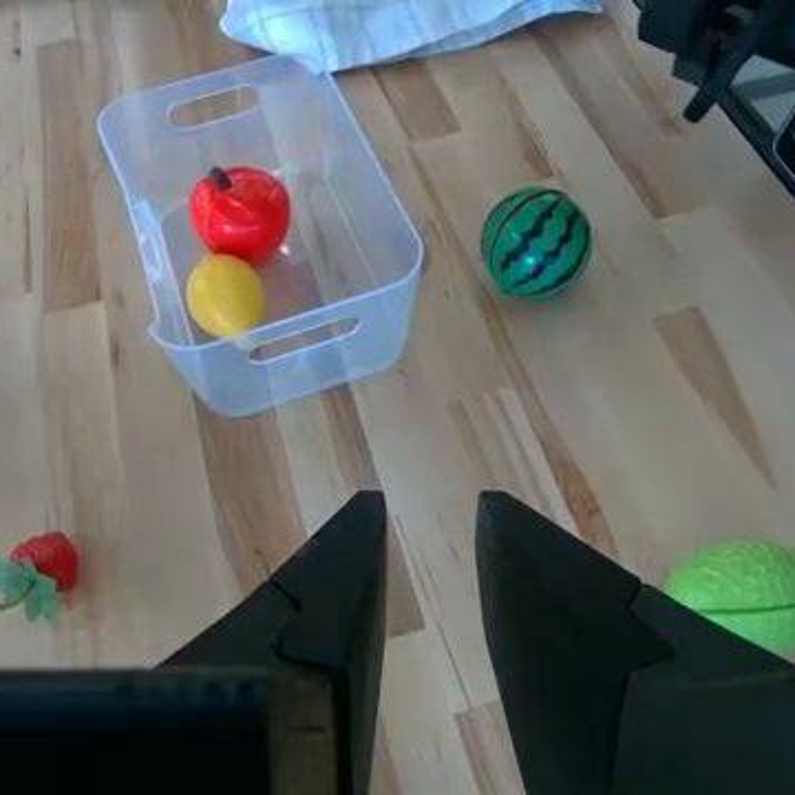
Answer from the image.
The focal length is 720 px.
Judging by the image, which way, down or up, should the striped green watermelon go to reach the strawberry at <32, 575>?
down
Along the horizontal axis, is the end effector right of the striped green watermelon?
no
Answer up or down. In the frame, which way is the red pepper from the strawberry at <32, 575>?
up
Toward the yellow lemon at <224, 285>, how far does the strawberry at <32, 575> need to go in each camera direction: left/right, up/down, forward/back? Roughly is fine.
right: 3 inches; up: 6 inches; forward: 2 inches
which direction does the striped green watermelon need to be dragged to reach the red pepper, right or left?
left
